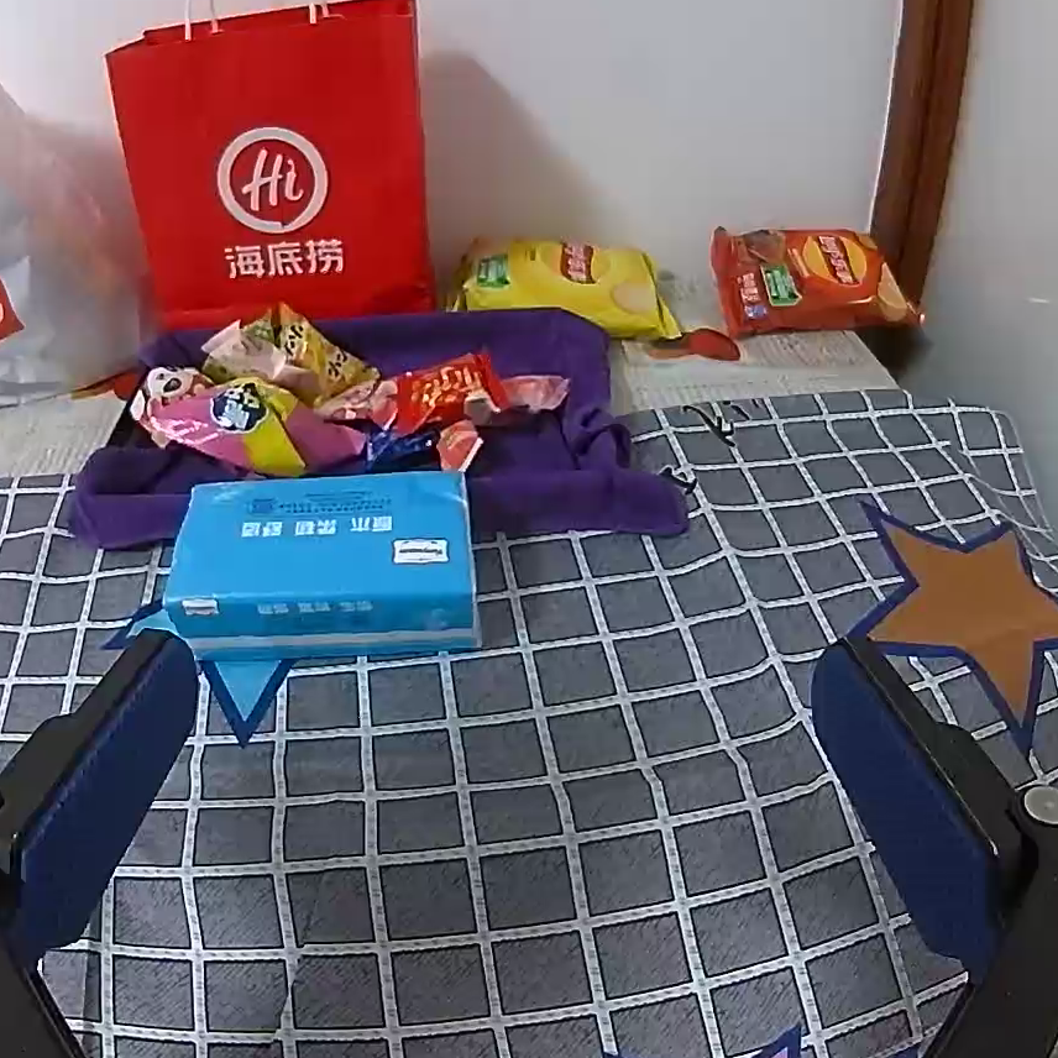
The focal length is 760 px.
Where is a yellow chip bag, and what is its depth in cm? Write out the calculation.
Position in the image: (597, 283)
Endpoints: (461, 264), (662, 299)
Apparent size = √((662 − 461)² + (299 − 264)²) = 204 px
Real size ≈ 17.0 cm
Distance from the camera = focal length × real size / apparent size = 760 × 17.0 / 204 = 63.3 cm
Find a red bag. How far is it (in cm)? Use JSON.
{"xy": [267, 132], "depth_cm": 49.5}
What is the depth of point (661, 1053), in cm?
21.9
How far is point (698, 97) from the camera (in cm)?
63.2
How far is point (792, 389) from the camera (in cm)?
56.9
